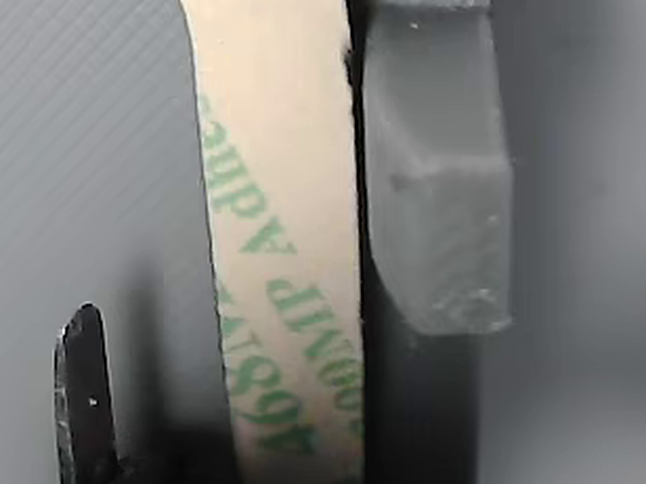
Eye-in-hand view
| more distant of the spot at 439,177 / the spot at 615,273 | spot at 615,273 |
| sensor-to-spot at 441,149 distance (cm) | 9 |
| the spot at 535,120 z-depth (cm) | 16 |
